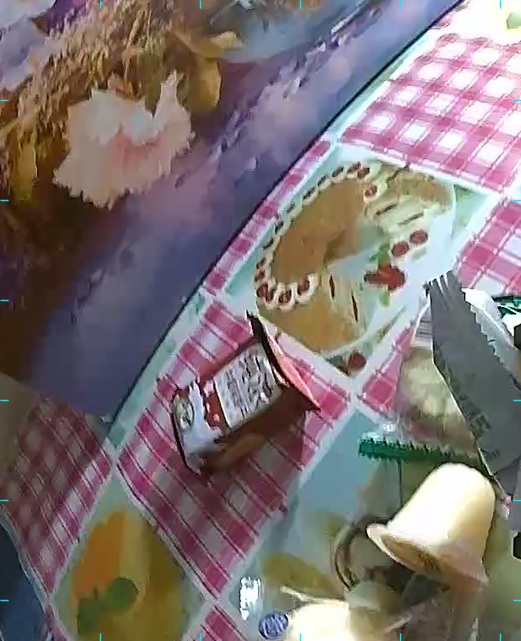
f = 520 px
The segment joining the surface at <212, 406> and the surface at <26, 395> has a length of 238 mm.
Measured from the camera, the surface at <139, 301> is 318 mm away.
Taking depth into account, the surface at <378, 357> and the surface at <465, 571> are 110 mm apart.
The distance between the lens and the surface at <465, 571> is 141 mm.
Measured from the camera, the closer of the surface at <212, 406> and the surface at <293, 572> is the surface at <293, 572>.
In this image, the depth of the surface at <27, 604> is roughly 336 mm.
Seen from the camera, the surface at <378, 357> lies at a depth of 231 mm.
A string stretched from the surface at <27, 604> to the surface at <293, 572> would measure 260 mm.
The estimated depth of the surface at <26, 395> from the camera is 406 mm.
